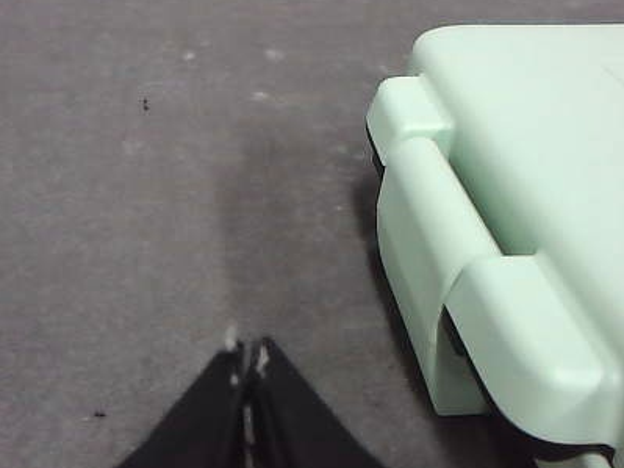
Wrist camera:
Is the flat hinged griddle lid at [582, 176] at less than 44 cm from the camera? (Y/N)
Y
Could you check which is nearer to the camera, the point at [352, 226] or the point at [591, 445]?
The point at [591, 445]
Which object lies further away from the lens, the point at [601, 352] or the point at [462, 276]?
The point at [462, 276]
Give me the depth of the point at [188, 86]. Report lengths in centimetres.
46.6 cm
distance from camera to the point at [570, 274], in centimetres?
20.1 cm
